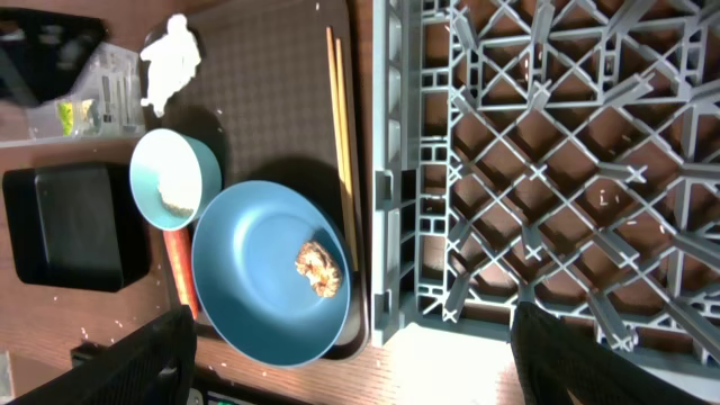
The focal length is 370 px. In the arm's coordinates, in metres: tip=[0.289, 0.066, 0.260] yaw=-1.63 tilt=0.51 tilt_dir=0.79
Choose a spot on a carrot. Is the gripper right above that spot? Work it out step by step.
Carrot: pixel (176, 236)
Spot straight below the gripper: (468, 212)
Error right in the image ≈ -0.352 m
Error up in the image ≈ -0.051 m
Image right, in the arm's axes = (cos(yaw), sin(yaw)) = (cos(-1.63), sin(-1.63)) = (-0.059, -0.998)
Image up, in the arm's axes = (-sin(yaw), cos(yaw)) = (0.998, -0.059)
Move = error right × image right + error up × image up = -0.352 × (-0.059, -0.998) + (-0.051) × (0.998, -0.059) = (-0.030, 0.354) m
Target = tip + move = (0.289, 0.066) + (-0.030, 0.354) = (0.259, 0.420) m
Distance to move = √((-0.030)² + 0.354²) = 0.355 m
Lined up (within 0.02 m)? 0.355 ≥ 0.02, so no
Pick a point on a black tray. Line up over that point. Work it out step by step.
Black tray: pixel (251, 106)
Spot straight below the gripper: (468, 212)
Error right in the image ≈ -0.246 m
Error up in the image ≈ 0.109 m
Image right, in the arm's axes = (cos(yaw), sin(yaw)) = (cos(-1.63), sin(-1.63)) = (-0.059, -0.998)
Image up, in the arm's axes = (-sin(yaw), cos(yaw)) = (0.998, -0.059)
Move = error right × image right + error up × image up = -0.246 × (-0.059, -0.998) + 0.109 × (0.998, -0.059) = (0.123, 0.239) m
Target = tip + move = (0.289, 0.066) + (0.123, 0.239) = (0.412, 0.305) m
Distance to move = √(0.123² + 0.239²) = 0.269 m
Lined up before the move (within 0.02 m)? 0.269 ≥ 0.02, so no
